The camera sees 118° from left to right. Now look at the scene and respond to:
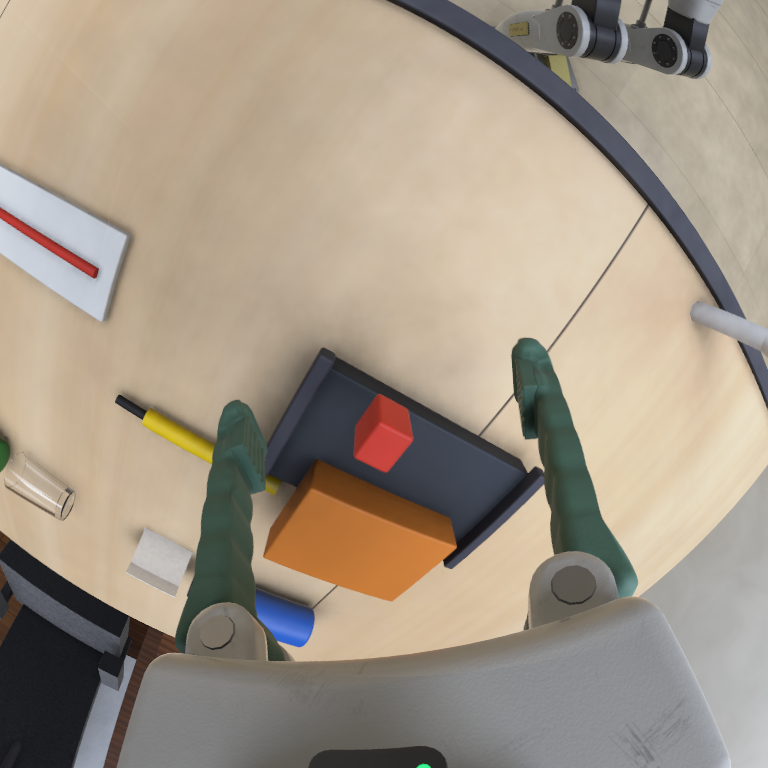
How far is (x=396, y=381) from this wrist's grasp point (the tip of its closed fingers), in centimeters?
7.9

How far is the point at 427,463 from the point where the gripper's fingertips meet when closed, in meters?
0.102

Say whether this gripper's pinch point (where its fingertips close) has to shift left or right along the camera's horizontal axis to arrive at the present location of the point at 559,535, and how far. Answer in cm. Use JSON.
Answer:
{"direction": "right", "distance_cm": 4.3}

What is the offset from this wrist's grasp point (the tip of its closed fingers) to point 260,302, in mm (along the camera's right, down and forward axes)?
(-79, -59, 51)

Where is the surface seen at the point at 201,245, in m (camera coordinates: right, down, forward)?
(-0.117, -0.089, 0.208)

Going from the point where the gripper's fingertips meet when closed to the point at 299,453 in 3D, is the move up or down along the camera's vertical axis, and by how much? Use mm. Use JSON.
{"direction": "down", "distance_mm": 42}

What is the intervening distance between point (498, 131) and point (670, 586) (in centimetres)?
226.7

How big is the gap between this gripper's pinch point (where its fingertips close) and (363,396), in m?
0.059

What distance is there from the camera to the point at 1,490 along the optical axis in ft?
1.008

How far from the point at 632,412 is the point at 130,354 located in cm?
41.4

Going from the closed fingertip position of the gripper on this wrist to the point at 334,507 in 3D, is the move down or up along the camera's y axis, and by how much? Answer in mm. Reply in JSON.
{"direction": "down", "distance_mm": 74}

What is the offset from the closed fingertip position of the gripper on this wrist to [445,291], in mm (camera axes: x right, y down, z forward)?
(40, -65, 52)

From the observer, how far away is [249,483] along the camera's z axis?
0.479 ft

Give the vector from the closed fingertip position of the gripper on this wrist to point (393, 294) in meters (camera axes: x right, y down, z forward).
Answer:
(0.007, -0.063, 0.052)

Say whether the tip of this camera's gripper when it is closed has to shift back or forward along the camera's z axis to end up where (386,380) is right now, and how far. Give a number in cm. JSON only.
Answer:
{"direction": "forward", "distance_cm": 7.8}

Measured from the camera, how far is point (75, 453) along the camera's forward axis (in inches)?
10.92

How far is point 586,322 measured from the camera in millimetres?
240

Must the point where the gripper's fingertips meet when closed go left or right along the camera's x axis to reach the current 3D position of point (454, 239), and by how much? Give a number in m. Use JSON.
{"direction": "right", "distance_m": 0.044}

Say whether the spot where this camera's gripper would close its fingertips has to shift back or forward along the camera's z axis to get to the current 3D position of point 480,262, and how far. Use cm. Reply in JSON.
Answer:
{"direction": "forward", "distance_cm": 4.4}

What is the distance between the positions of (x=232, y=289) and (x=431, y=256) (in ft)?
0.421
